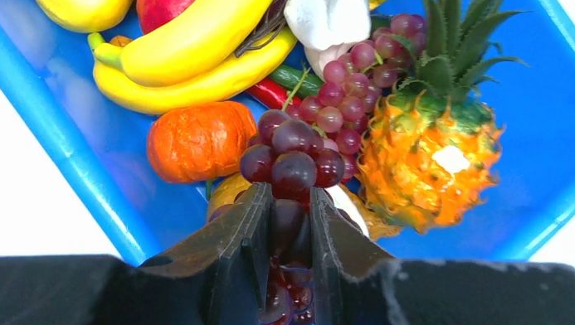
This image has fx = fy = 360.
1. How much more remote from the camera is the surface at x=305, y=240 than the surface at x=11, y=290? (in centimetres) Format: JSON
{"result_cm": 9.7}
2. So is the surface at x=488, y=201 further from the camera than 20 cm, would you say? Format: JSON
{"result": true}
3. How far apart are the surface at x=257, y=191 and the surface at x=11, y=290 in real space, point to point? (in centimetres) Format: JSON
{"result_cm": 9.9}
